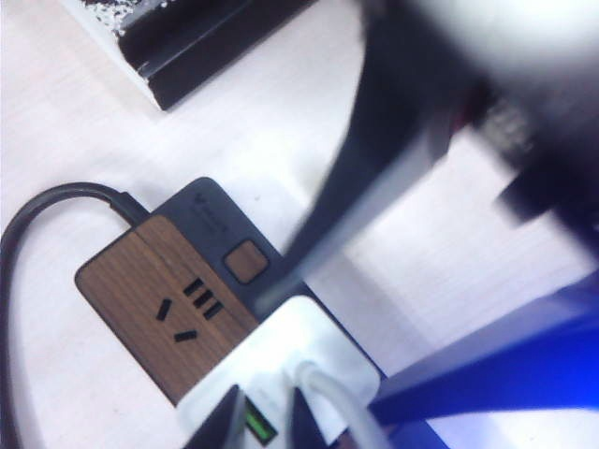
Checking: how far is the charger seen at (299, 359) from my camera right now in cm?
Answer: about 10.7 cm
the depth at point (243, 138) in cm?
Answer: about 22.2 cm
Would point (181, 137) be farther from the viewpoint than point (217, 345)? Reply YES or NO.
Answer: YES
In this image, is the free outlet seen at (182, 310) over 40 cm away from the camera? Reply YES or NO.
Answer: NO
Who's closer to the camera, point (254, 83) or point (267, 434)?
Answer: point (267, 434)
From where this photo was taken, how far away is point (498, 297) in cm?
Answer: about 22.2 cm
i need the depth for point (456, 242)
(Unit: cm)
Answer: about 22.5 cm
